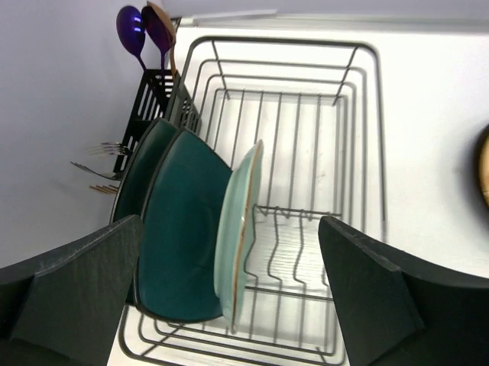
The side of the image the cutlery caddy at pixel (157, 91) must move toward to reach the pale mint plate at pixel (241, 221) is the right.
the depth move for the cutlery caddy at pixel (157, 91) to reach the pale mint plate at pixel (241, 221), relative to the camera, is closer
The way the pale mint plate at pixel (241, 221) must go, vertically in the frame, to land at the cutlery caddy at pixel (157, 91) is up.
